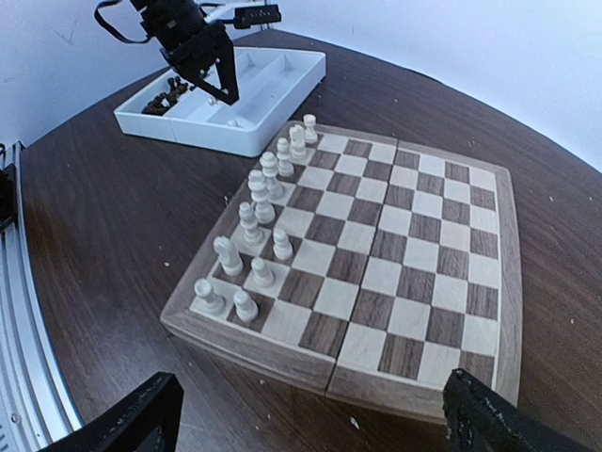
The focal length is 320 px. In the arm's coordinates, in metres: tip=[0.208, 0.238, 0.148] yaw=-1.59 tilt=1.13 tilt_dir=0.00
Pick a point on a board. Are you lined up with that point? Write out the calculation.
Board: at (398, 292)
Where the gripper would land if it went straight down: (318, 428)
Error right in the image ~ 0.066 m
Error up in the image ~ 0.097 m
Image right, in the arm's axes = (cos(yaw), sin(yaw)) = (cos(-1.59), sin(-1.59)) = (-0.019, -1.000)
Image up, in the arm's axes = (-sin(yaw), cos(yaw)) = (1.000, -0.019)
Move = error right * image right + error up * image up = 0.066 * (-0.019, -1.000) + 0.097 * (1.000, -0.019) = (0.096, -0.068) m
Target = tip + move = (0.208, 0.238) + (0.096, -0.068) = (0.304, 0.170) m
Distance to move = sqrt(0.096**2 + (-0.068)**2) = 0.118 m
Lined up (within 0.02 m)? 0.118 >= 0.02, so no
